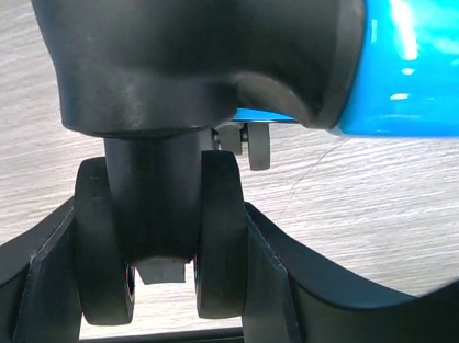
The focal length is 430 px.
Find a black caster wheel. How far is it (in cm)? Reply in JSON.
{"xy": [107, 248], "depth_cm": 11.2}
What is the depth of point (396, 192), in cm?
31.3
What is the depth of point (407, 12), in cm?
7.2
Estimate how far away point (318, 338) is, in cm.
6.8
